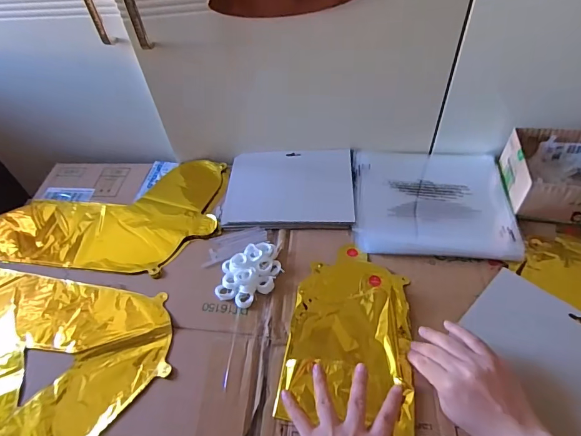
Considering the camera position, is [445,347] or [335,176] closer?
[445,347]

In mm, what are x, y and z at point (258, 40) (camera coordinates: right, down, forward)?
(-53, -286, 623)

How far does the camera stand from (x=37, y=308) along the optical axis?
0.53m

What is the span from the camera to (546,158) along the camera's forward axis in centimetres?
63.2

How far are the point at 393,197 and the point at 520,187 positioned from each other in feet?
0.56

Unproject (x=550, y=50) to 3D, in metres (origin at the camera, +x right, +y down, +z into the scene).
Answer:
(0.389, -0.252, 0.622)

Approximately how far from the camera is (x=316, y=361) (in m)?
0.47

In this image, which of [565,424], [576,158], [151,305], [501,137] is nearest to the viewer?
[565,424]

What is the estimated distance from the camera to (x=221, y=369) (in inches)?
18.51

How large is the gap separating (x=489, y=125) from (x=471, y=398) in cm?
47.2

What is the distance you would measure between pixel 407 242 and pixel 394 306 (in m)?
0.11

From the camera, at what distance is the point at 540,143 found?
62.6 centimetres

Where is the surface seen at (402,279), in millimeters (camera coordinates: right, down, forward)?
(149, 83, 537)

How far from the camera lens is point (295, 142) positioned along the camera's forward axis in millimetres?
731

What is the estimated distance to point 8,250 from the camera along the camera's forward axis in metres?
0.62

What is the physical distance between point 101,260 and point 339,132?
459 mm

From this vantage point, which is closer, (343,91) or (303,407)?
(303,407)

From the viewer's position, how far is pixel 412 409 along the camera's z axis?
0.43 metres

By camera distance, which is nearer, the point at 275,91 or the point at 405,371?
the point at 405,371

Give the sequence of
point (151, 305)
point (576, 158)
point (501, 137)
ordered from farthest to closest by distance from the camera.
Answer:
point (501, 137) > point (576, 158) > point (151, 305)

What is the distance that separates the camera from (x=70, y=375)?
0.47 meters

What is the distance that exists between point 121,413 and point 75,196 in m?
0.41

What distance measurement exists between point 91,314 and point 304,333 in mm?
298
